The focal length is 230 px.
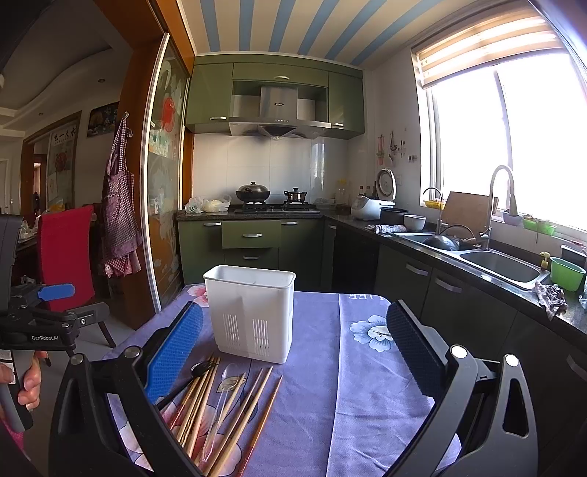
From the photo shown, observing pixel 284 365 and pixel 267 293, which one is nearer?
pixel 267 293

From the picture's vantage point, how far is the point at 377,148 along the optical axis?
1943 mm

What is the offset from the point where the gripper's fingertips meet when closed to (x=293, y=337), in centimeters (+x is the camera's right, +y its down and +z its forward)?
(0.1, 16.0, 30.8)

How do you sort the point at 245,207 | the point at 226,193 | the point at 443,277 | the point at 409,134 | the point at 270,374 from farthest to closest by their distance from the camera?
the point at 226,193, the point at 245,207, the point at 409,134, the point at 443,277, the point at 270,374

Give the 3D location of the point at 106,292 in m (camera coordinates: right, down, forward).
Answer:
(-1.933, 0.521, 1.726)

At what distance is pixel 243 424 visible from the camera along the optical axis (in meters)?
0.222

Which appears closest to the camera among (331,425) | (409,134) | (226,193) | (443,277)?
(331,425)

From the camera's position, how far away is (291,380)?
0.318 m

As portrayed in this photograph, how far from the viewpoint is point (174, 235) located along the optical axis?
175.0 cm

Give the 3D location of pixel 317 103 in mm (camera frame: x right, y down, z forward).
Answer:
(279, -1501, 2107)

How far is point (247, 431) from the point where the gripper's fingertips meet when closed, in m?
0.236

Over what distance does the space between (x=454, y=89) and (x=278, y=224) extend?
1.775 meters

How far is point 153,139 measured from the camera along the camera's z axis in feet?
3.900

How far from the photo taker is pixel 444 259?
69.4 centimetres

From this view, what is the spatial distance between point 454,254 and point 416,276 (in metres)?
0.188

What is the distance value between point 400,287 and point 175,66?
219.4cm

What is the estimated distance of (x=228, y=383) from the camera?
30.1cm

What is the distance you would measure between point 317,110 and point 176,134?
4.843 ft

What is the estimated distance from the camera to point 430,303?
736mm

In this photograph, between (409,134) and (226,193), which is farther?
(226,193)

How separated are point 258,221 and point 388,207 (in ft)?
3.323

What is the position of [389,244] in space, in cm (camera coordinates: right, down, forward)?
(47.4, 1.3, 103.4)

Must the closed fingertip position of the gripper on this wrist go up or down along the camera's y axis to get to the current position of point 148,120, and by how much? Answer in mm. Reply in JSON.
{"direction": "up", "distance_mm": 756}

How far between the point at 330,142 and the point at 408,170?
3.627 feet

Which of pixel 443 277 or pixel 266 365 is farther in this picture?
pixel 443 277

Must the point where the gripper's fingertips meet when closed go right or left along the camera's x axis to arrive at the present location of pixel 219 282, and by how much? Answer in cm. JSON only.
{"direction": "left", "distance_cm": 11.3}

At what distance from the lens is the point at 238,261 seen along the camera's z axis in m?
1.907
